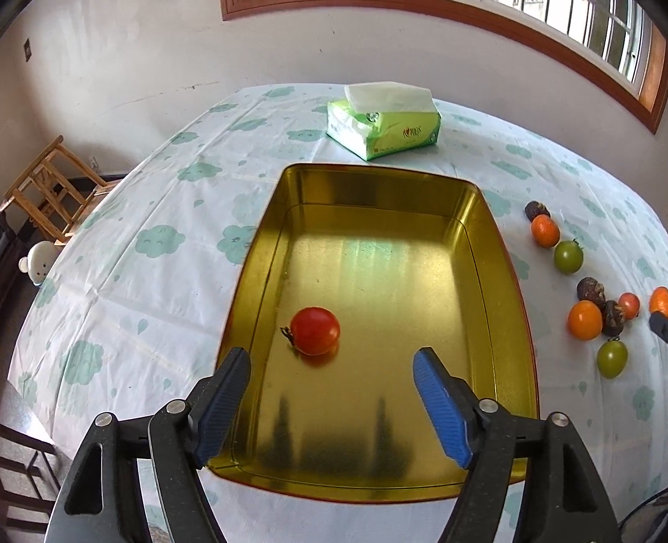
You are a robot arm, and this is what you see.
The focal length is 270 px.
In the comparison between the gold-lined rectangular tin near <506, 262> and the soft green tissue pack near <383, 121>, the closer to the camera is the gold-lined rectangular tin.
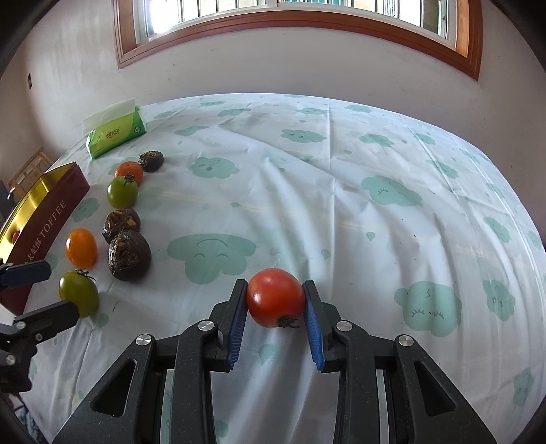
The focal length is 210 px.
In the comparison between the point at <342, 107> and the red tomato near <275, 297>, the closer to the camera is the red tomato near <275, 297>.
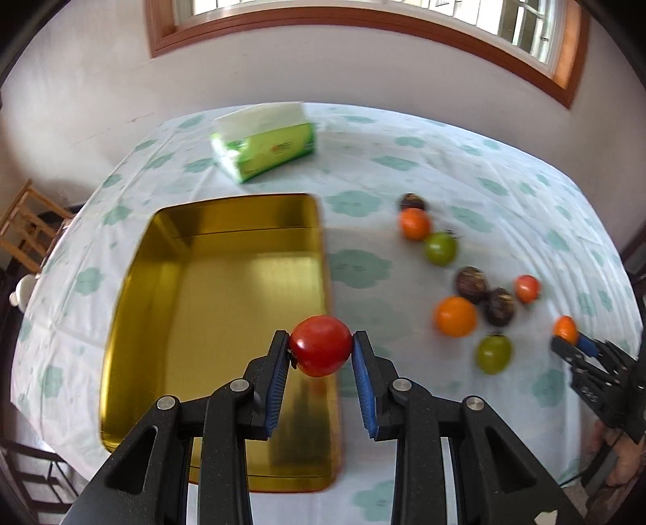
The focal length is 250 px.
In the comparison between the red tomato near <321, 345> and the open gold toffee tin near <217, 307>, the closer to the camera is the red tomato.
